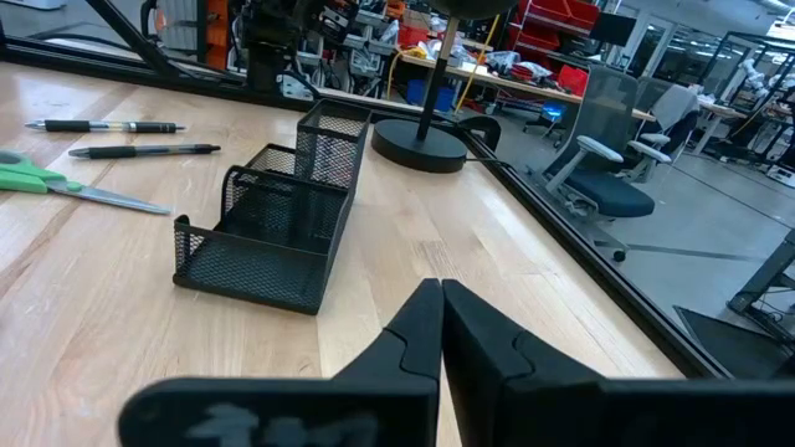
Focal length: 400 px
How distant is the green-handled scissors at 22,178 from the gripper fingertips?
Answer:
approx. 39.1cm
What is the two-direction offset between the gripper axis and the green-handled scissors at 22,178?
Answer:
32.0cm left; 2.3cm down
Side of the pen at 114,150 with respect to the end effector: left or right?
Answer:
left
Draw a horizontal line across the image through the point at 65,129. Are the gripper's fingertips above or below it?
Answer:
below
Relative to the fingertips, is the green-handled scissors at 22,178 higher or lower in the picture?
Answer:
higher
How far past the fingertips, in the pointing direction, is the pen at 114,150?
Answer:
approx. 30.8cm
